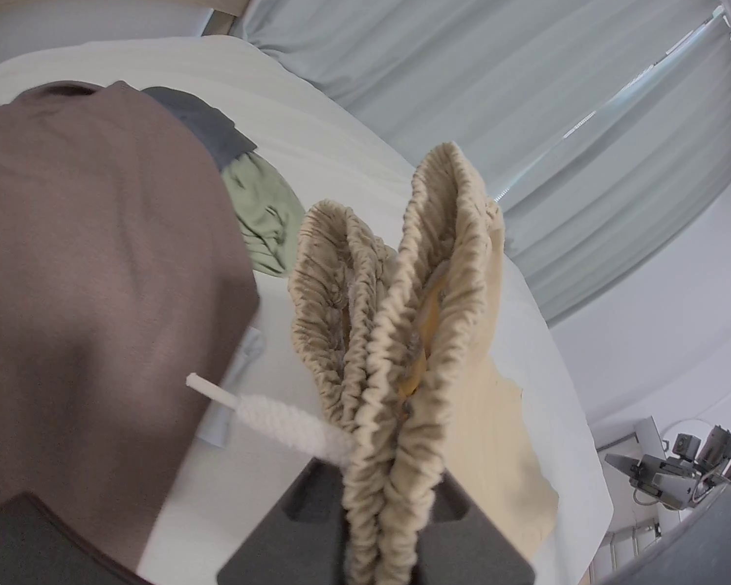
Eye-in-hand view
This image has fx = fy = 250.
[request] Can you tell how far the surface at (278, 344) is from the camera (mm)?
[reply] 192
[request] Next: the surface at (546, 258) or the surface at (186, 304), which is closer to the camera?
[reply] surface at (186, 304)
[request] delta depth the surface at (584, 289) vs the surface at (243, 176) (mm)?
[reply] 1377
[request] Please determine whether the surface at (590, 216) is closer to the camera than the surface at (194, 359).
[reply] No
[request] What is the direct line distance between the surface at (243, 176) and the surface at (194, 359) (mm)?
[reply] 166
